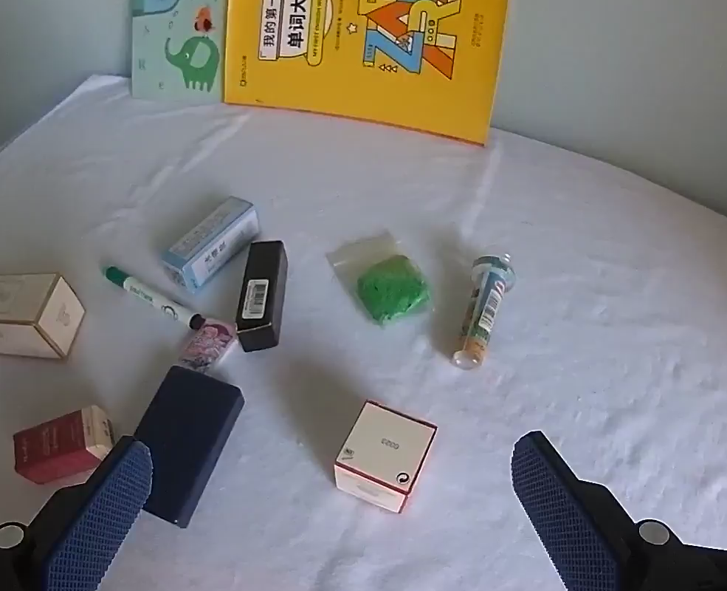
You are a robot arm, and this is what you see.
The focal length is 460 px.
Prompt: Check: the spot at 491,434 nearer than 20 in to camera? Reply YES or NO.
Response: YES

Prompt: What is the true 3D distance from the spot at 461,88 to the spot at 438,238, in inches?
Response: Looks like 7.4 in.

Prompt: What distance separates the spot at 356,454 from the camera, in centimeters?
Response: Around 20.5 cm.

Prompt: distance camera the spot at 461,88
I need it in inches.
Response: Looks like 17.2 in.

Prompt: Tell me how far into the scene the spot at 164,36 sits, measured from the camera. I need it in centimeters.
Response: Approximately 50.9 cm.

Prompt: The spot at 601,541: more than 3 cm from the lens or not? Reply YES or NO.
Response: YES

